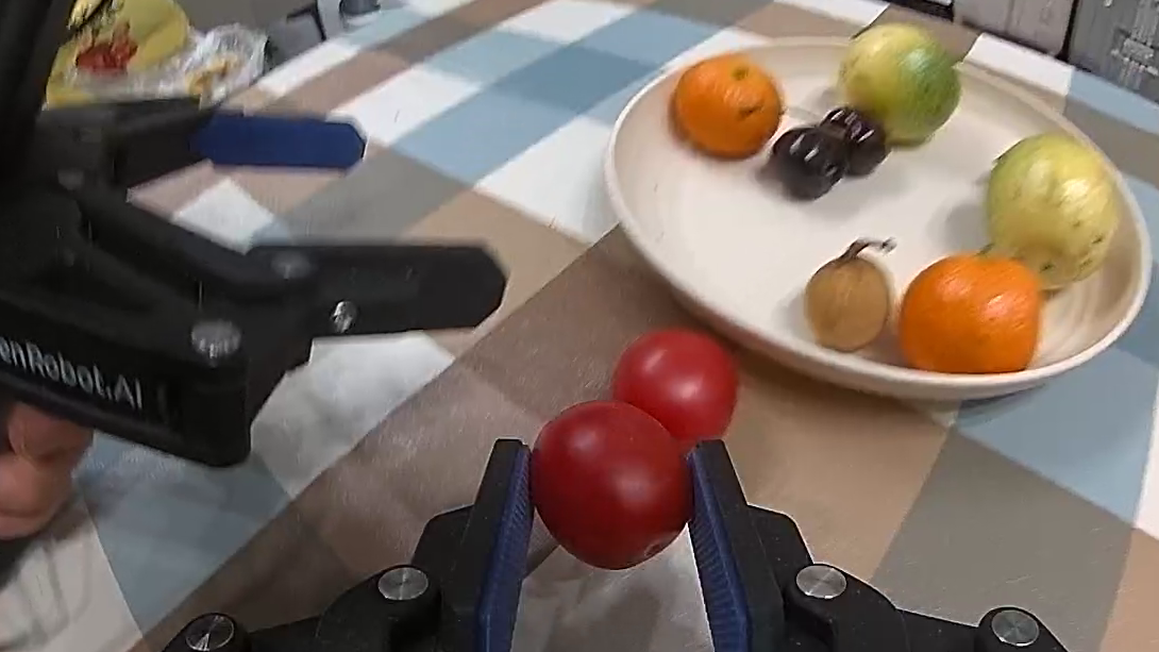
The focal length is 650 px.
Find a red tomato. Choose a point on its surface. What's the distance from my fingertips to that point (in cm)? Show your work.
Where the fingertips would meet: at (614, 483), depth ≈ 12.9 cm
Red tomato: at (608, 480), depth ≈ 10.8 cm
Ahead = object depth − fingertip depth = 10.8 − 12.9 = -2.1 cm
Right of the fingertips ≈ -0.1 cm
Down from the fingertips ≈ -0.7 cm
Straight-line distance = √(ahead² + right² + down²) = √((-2.1)² + (-0.1)² + (-0.7)²) = 2.2 cm
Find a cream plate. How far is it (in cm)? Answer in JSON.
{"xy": [721, 231], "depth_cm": 22.1}
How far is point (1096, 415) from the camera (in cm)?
15.4
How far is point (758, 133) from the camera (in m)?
0.235
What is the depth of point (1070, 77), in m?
0.305
